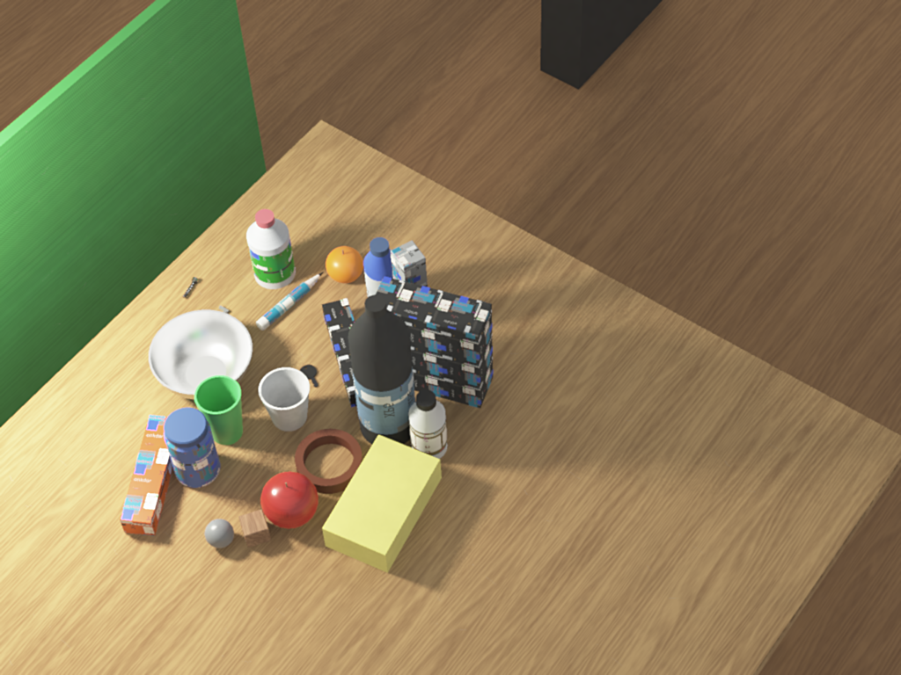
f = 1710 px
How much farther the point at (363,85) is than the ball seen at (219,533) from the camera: 1.4 m.
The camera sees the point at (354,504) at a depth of 2.5 m.
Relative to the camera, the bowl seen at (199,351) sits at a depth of 2.7 m.
